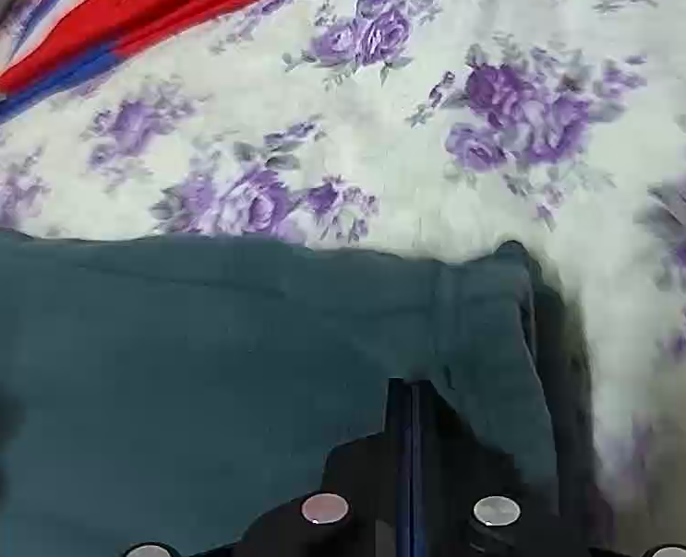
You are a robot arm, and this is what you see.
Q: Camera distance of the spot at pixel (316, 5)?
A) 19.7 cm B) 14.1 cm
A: A
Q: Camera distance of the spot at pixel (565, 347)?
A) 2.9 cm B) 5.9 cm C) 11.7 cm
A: C
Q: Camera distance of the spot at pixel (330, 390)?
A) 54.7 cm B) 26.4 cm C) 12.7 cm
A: C
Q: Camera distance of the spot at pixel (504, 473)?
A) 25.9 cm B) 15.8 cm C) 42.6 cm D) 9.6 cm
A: D
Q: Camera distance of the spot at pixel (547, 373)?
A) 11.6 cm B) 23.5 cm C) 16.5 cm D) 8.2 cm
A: A
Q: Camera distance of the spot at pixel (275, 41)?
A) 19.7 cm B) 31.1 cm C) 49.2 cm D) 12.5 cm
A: A
